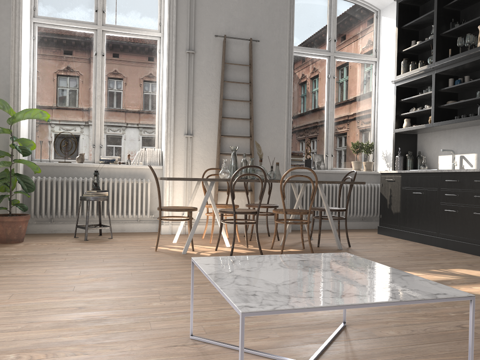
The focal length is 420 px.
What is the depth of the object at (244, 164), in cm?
486.5
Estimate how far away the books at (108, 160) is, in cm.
579.8
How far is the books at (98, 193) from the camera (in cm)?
524.2
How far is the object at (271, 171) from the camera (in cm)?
495.1
